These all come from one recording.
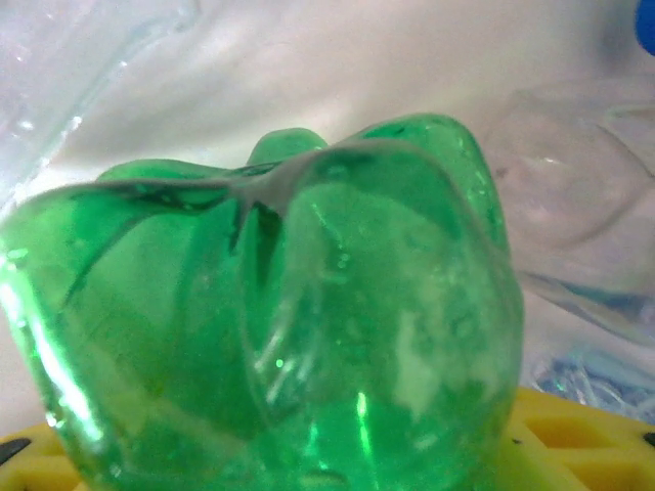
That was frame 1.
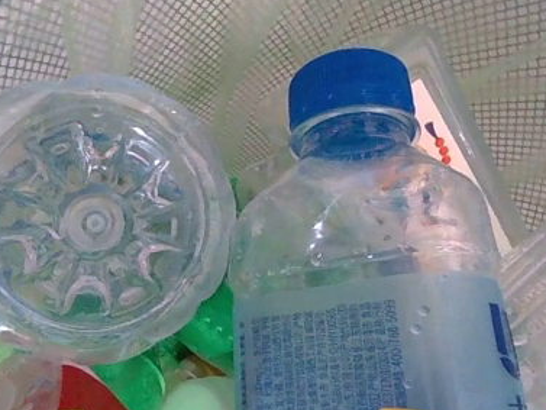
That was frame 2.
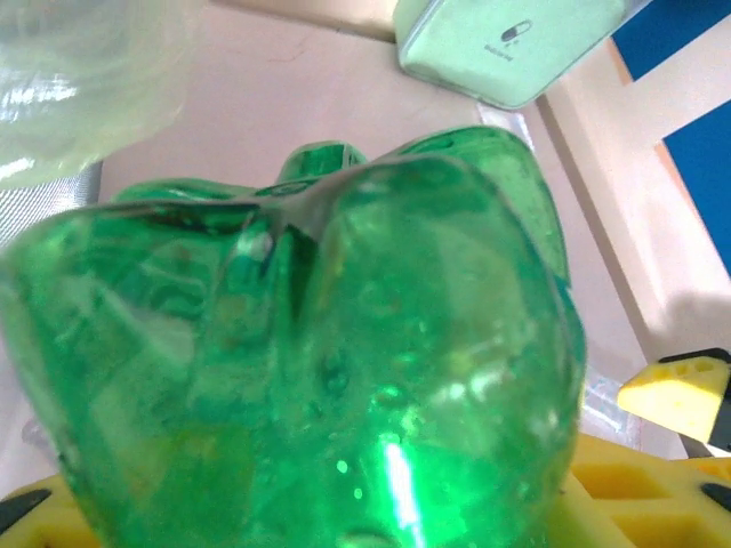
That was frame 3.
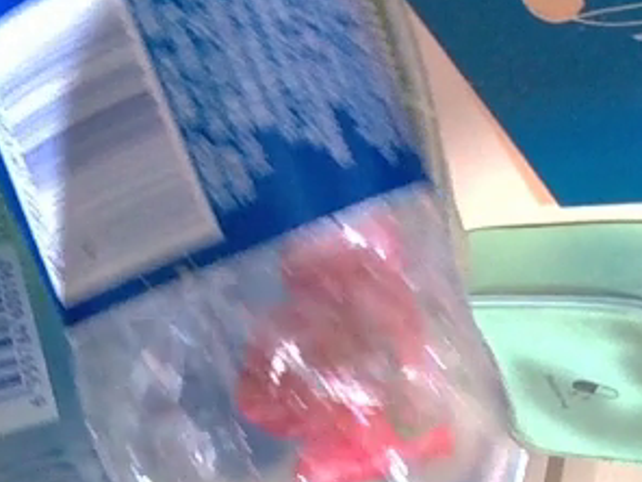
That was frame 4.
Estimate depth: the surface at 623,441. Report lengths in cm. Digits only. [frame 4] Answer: 78.4
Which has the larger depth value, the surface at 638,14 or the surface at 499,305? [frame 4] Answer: surface at 499,305
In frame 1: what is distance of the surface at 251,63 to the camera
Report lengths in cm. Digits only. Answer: 8.2
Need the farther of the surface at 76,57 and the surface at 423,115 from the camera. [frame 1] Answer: surface at 423,115
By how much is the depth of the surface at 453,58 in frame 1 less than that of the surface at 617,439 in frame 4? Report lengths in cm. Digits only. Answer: 68.9
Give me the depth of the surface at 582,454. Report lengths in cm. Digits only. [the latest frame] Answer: 84.0
